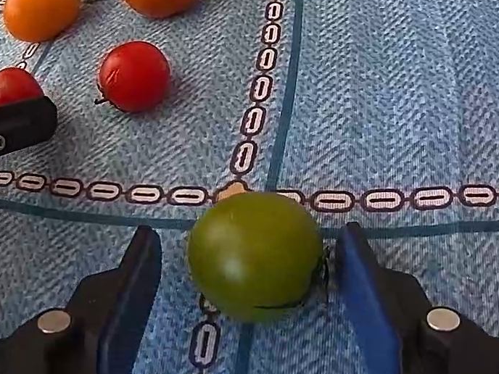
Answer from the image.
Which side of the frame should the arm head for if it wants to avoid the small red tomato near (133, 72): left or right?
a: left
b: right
b

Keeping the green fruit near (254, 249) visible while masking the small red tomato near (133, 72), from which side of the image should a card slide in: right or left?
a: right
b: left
b

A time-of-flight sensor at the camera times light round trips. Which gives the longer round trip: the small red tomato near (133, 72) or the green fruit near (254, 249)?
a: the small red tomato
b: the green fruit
a

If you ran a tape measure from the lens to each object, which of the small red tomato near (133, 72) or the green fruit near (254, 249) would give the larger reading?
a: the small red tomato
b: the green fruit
a

